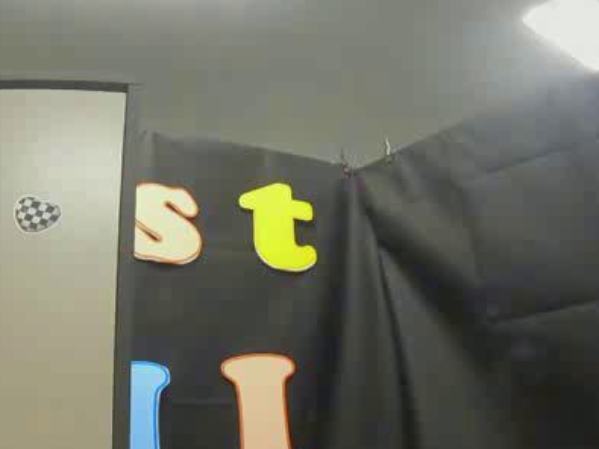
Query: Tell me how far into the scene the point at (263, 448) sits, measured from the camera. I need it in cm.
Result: 91 centimetres from the camera.
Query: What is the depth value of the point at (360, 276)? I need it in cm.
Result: That's 113 centimetres.
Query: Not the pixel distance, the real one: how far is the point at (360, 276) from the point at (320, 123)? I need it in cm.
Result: Best guess: 167 centimetres.
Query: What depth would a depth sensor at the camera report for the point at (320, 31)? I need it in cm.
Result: Close to 209 centimetres.
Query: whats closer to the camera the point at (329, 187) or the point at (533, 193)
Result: The point at (533, 193) is the nearer one.
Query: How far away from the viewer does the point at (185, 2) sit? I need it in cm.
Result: The depth is 184 centimetres.
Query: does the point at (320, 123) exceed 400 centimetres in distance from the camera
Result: no
